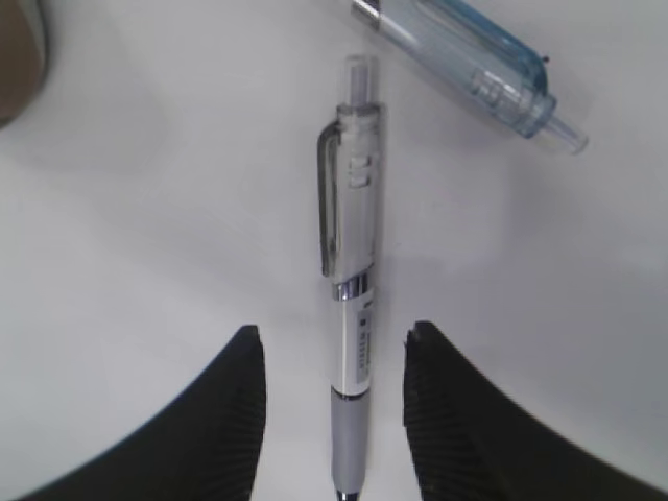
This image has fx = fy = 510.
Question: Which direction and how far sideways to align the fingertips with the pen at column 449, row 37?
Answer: 3 cm right.

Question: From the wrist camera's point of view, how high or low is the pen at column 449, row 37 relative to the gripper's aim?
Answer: 7 cm up.

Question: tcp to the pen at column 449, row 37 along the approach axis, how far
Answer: Approx. 2 cm.

